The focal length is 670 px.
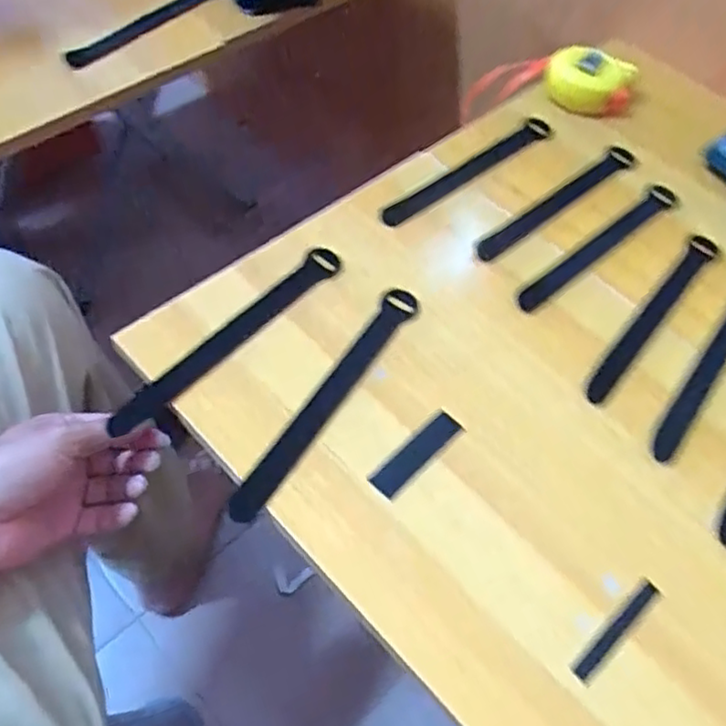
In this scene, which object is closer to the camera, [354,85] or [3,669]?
[3,669]

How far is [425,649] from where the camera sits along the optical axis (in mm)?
354

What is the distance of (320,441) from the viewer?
1.318ft

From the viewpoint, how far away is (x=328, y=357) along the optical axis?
1.427 ft

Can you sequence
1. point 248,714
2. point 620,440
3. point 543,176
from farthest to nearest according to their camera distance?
point 248,714 → point 543,176 → point 620,440

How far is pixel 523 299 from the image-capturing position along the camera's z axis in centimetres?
48.5

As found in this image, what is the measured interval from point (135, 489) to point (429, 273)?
253 mm

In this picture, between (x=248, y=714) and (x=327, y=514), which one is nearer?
(x=327, y=514)

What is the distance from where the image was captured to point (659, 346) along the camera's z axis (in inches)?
18.46

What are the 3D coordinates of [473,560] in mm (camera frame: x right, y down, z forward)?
(62, 111, 376)

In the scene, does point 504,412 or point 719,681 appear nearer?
point 719,681

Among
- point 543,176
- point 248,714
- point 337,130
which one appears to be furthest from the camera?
point 337,130

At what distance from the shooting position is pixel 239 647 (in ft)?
2.68

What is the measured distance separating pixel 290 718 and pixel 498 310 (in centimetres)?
57.8

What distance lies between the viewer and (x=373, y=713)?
2.523 ft

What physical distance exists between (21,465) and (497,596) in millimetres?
279

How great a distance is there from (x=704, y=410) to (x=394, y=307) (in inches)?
8.49

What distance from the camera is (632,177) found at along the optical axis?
1.865 feet

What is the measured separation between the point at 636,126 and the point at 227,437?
45.5cm

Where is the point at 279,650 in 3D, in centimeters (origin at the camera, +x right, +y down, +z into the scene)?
(-10.2, 35.2, 81.2)

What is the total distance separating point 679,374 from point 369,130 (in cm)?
63.8

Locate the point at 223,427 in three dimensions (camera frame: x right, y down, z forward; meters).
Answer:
(-0.089, 0.041, 0.424)

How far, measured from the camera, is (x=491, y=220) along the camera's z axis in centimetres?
52.4
